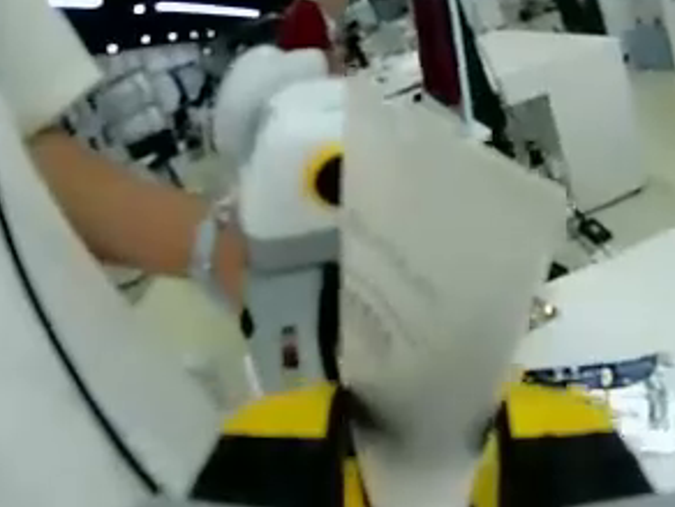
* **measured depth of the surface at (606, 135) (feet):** 6
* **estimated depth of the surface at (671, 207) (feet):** 6
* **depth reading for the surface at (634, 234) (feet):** 5
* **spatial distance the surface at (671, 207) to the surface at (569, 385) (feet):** 6
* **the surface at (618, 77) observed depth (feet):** 6
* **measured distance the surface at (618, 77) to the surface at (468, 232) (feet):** 7
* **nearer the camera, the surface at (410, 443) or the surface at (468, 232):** surface at (468, 232)
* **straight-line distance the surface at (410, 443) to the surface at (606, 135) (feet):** 7
